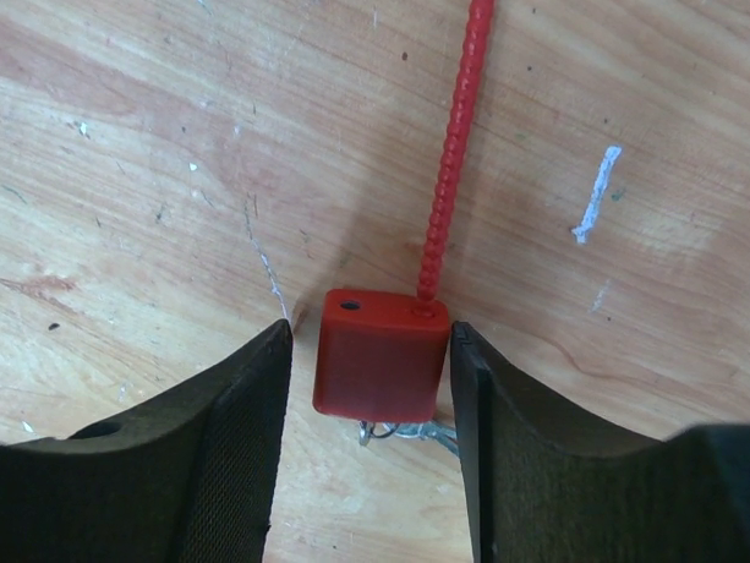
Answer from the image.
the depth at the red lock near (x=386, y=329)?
0.133 m.
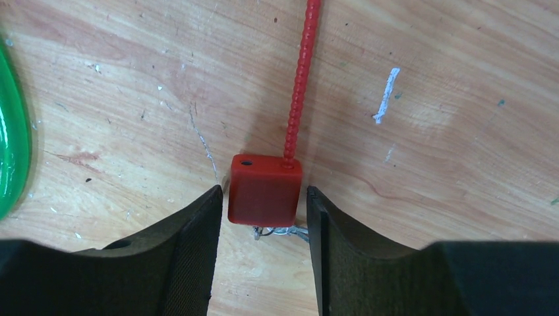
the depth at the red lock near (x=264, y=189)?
0.134 m.
